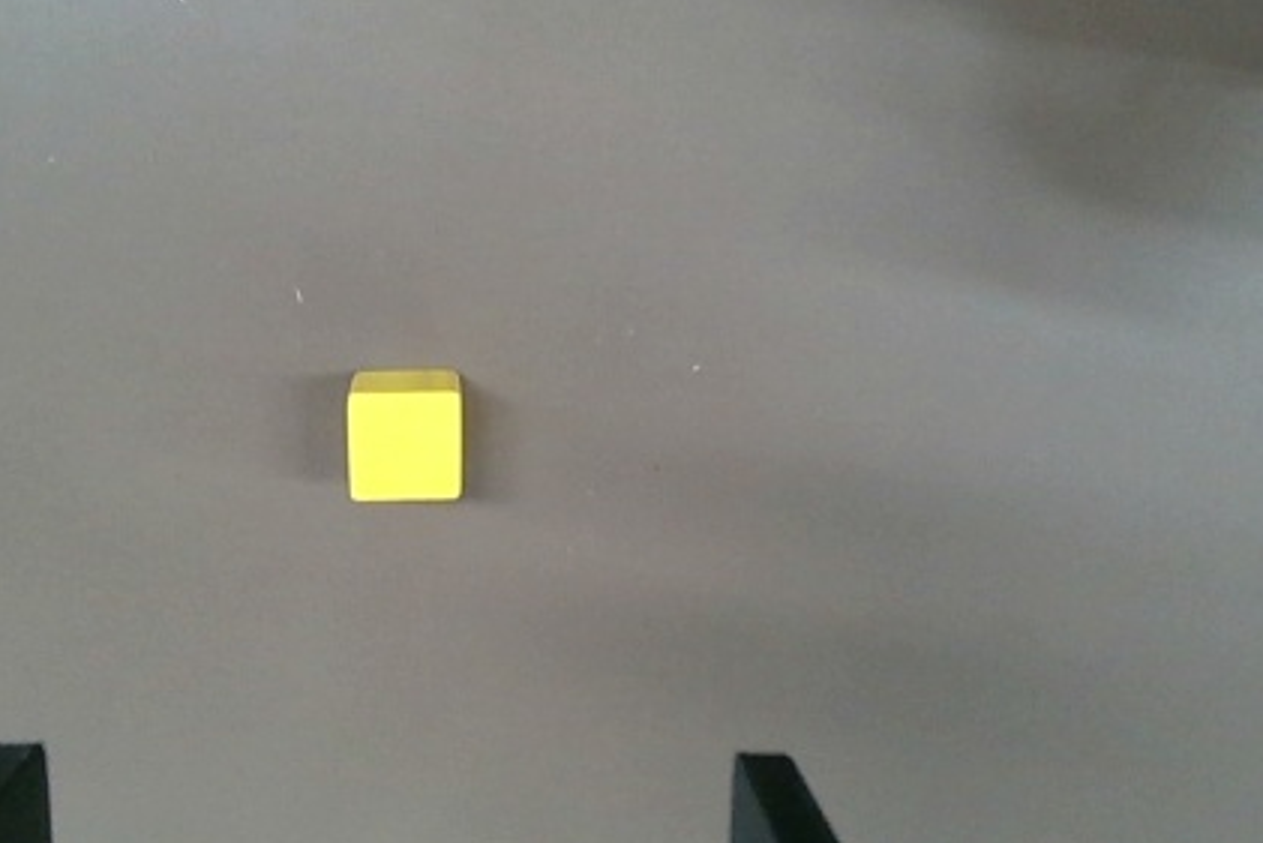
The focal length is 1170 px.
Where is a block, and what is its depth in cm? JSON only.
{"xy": [400, 412], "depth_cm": 51.6}
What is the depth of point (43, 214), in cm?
54.1
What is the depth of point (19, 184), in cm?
53.8
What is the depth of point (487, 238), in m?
0.54
